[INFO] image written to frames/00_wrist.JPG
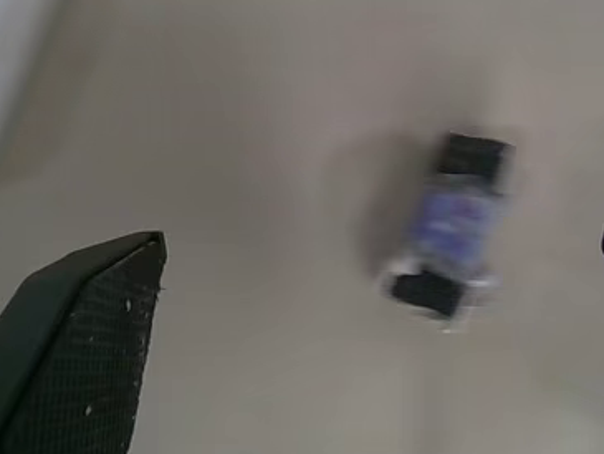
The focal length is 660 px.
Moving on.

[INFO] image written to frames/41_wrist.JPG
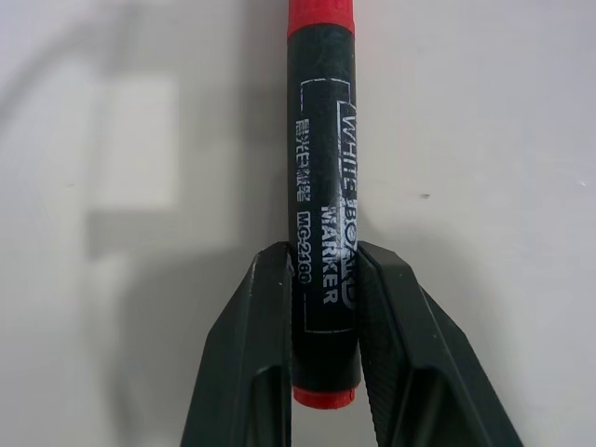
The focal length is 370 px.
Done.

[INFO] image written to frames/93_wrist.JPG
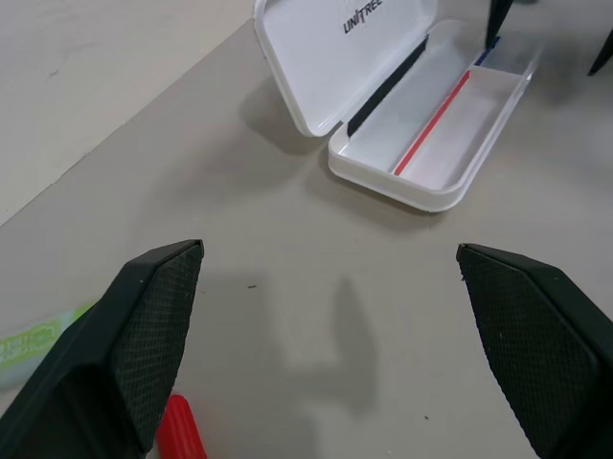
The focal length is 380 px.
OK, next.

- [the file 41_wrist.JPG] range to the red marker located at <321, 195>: 8.8 centimetres
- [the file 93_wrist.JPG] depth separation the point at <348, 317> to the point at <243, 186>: 6.7 centimetres
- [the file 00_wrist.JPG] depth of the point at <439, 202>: 14.1 centimetres
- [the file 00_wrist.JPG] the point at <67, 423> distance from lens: 7.0 centimetres
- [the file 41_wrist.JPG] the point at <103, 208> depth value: 10.9 centimetres
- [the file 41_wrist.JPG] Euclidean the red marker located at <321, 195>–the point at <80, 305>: 8.0 centimetres
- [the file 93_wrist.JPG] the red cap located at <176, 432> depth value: 17.2 centimetres
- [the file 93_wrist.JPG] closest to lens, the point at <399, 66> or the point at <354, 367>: The point at <354, 367>
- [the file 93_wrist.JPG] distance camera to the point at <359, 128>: 27.3 centimetres
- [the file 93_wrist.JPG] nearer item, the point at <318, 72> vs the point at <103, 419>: The point at <103, 419>
